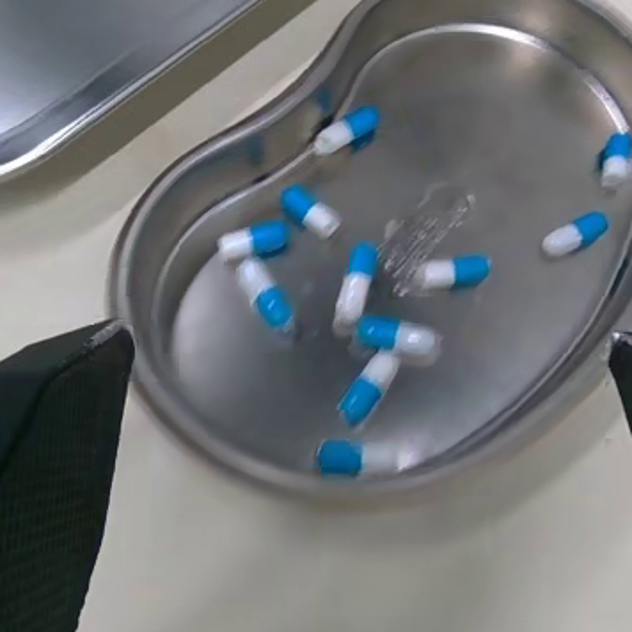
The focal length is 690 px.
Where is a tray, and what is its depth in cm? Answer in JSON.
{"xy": [501, 75], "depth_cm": 22.3}
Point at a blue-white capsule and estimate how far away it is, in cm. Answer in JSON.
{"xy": [576, 235], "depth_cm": 19.6}
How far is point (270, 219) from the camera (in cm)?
19.6
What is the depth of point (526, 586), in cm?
16.2
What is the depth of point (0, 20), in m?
0.229
